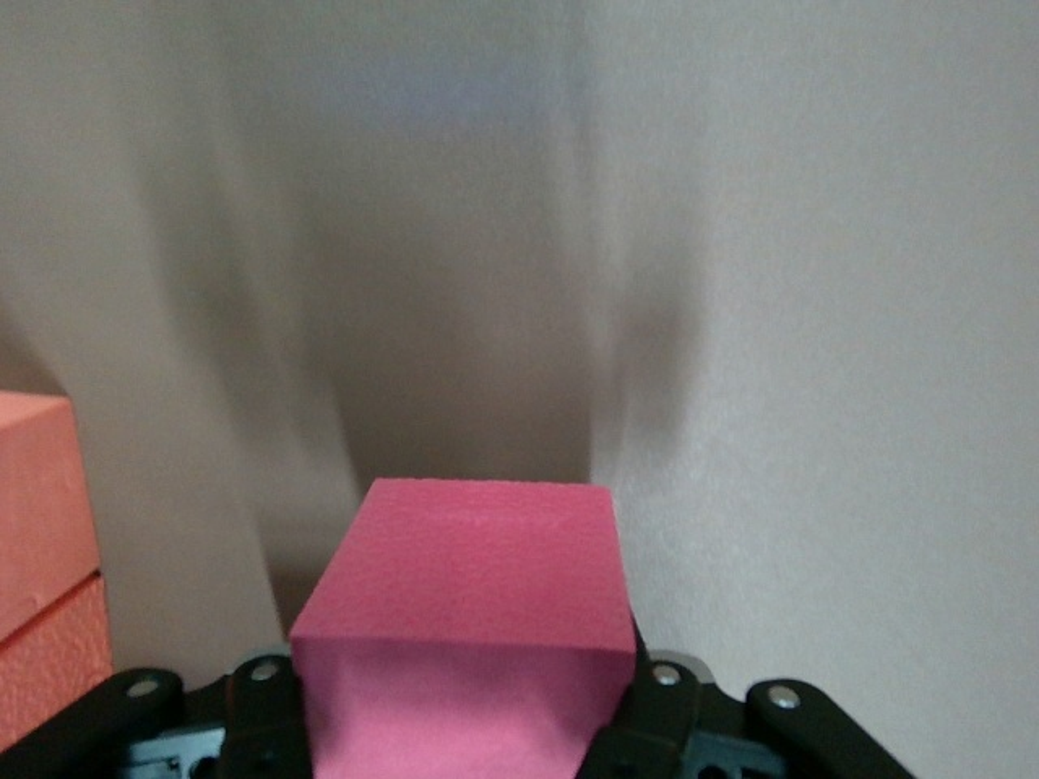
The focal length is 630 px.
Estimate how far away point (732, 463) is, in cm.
17.6
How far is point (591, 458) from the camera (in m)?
0.18
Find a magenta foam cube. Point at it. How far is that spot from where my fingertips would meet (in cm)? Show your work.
Where the fingertips would meet: pixel (485, 634), depth ≈ 16.4 cm
Magenta foam cube: pixel (463, 633), depth ≈ 11.0 cm
Forward = object depth − fingertip depth = 11.0 − 16.4 = -5.4 cm
Right of the fingertips ≈ 0.0 cm
Down from the fingertips ≈ -2.1 cm
Total distance = √(forward² + right² + down²) = √((-5.4)² + 0.0² + (-2.1)²) = 5.8 cm
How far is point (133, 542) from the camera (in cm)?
20.3
